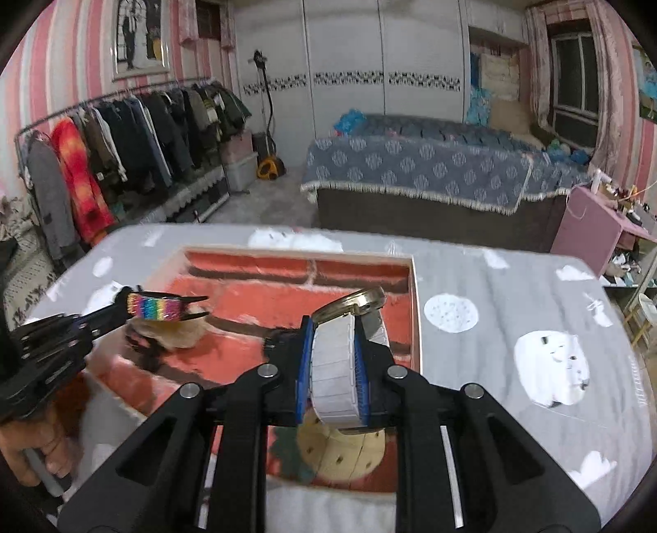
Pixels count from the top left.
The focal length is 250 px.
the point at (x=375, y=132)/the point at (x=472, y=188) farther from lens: The point at (x=375, y=132)
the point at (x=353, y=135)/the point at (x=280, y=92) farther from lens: The point at (x=280, y=92)
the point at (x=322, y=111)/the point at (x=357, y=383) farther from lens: The point at (x=322, y=111)
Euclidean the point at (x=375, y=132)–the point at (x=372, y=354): 2.4 metres
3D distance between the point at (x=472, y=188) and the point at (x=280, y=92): 2.8 metres
